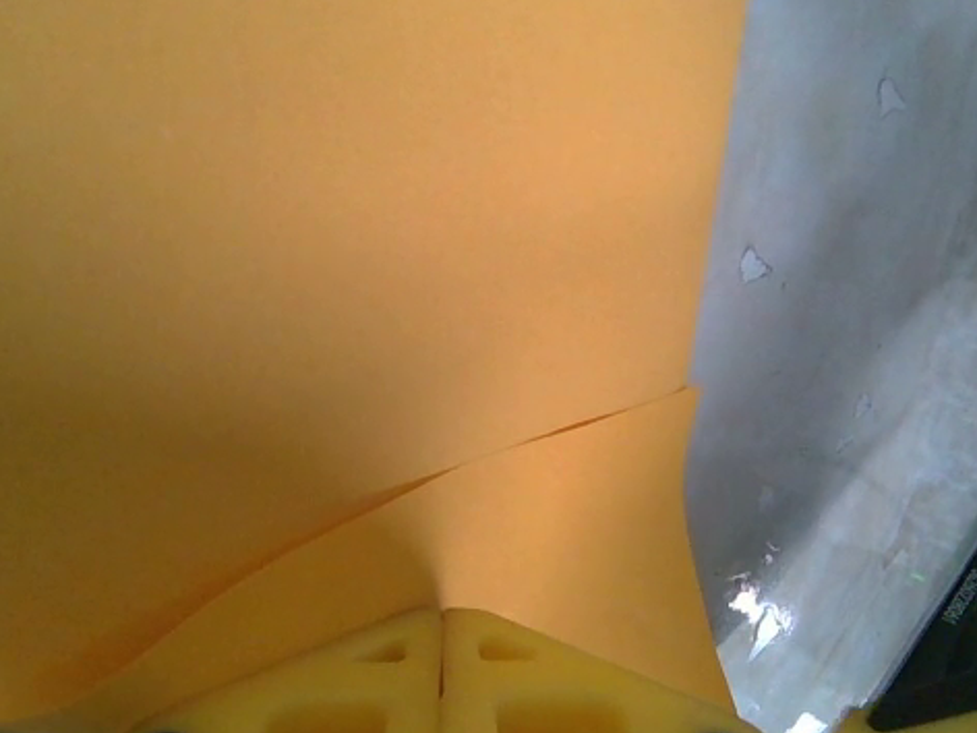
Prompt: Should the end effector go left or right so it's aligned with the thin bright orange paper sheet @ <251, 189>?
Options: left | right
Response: left

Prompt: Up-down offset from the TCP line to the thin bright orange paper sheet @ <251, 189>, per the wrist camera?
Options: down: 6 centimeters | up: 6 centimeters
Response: up: 6 centimeters

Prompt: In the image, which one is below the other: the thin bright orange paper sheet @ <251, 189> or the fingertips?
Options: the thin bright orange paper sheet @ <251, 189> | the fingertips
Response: the fingertips

